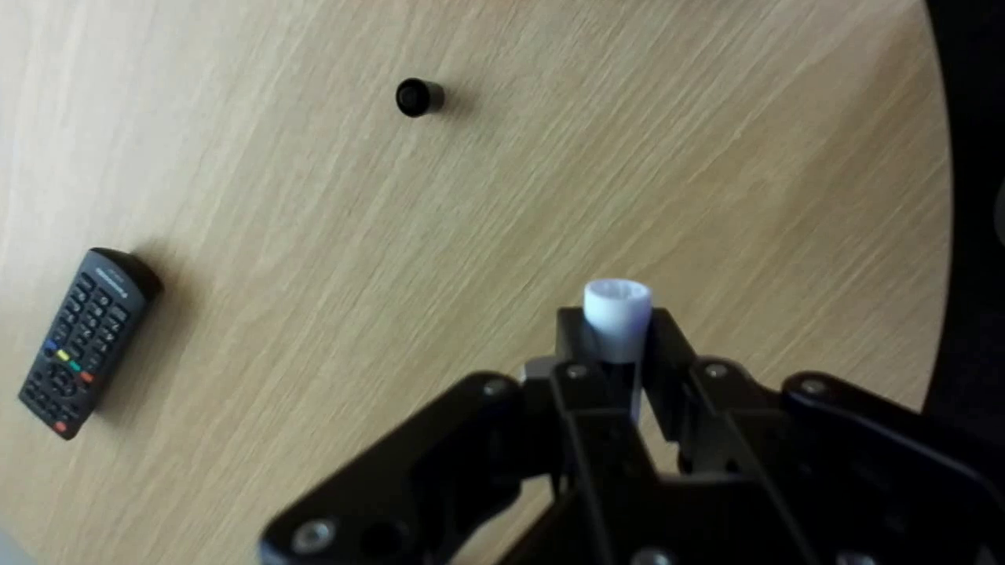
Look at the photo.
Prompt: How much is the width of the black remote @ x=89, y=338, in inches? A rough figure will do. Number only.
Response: 2

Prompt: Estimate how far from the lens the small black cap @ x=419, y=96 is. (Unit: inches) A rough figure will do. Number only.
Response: 11

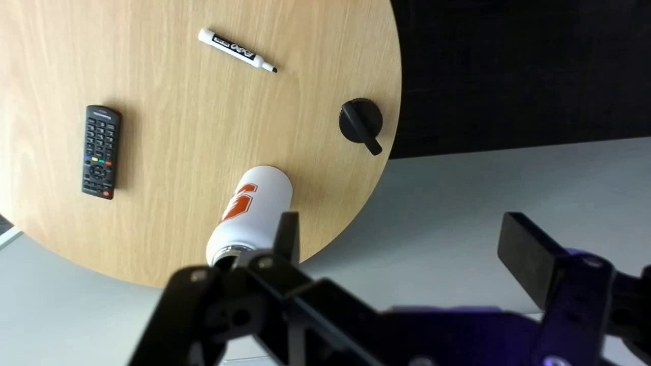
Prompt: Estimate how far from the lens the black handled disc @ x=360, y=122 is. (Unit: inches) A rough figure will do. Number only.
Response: 22

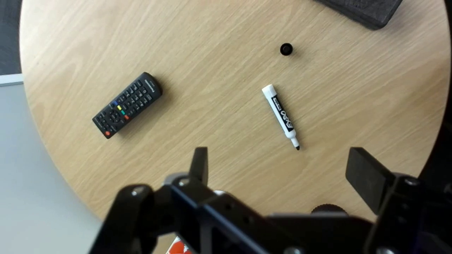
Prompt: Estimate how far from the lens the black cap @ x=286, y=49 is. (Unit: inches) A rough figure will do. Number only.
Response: 15

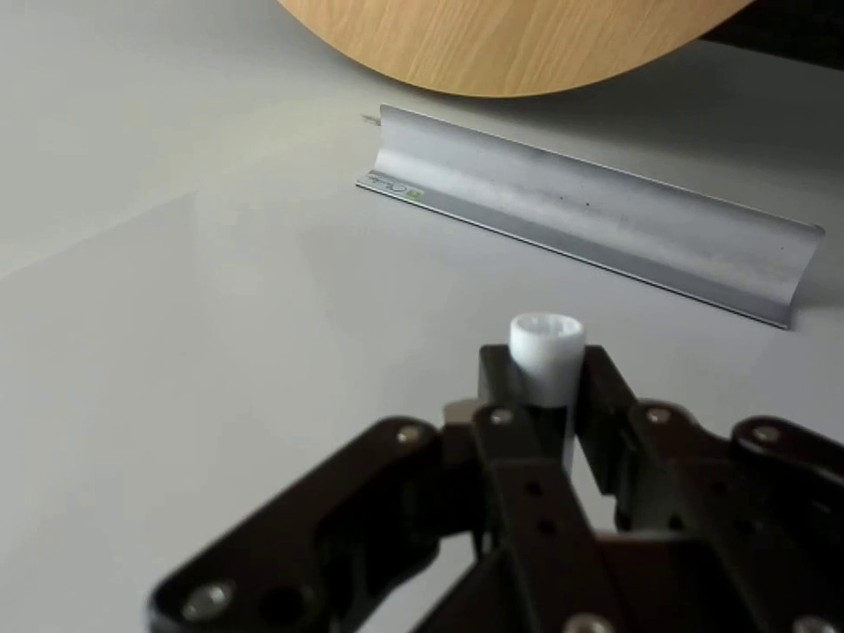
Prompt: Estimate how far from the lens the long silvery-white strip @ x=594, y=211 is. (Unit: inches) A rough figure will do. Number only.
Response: 18

